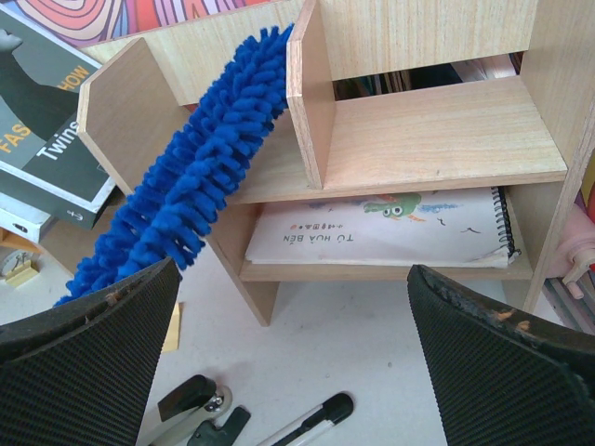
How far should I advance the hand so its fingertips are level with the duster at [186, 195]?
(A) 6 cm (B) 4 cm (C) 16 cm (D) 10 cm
D
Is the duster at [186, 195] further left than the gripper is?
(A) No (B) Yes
B
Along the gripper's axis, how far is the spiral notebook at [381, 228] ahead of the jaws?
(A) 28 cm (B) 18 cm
B
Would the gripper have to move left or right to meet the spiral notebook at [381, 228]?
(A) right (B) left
A
